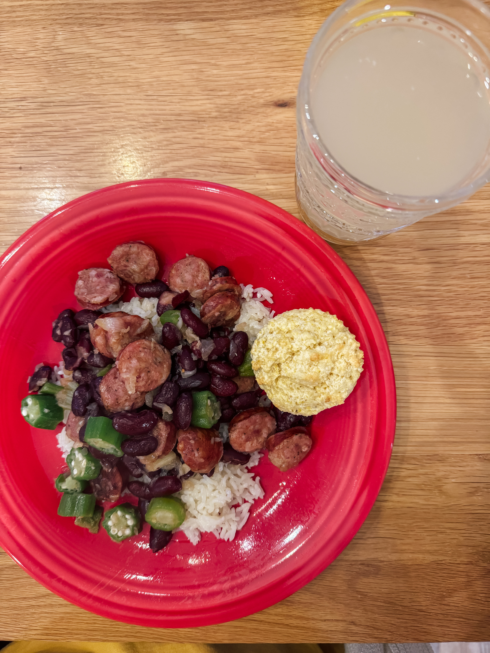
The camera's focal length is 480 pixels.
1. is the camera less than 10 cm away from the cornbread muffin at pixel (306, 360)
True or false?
False.
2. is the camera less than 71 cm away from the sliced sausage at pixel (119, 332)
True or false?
True.
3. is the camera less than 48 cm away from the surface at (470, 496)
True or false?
True.
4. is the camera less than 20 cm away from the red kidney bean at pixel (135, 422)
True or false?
False.
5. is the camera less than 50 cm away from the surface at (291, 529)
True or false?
True.
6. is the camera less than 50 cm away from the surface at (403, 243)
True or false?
True.
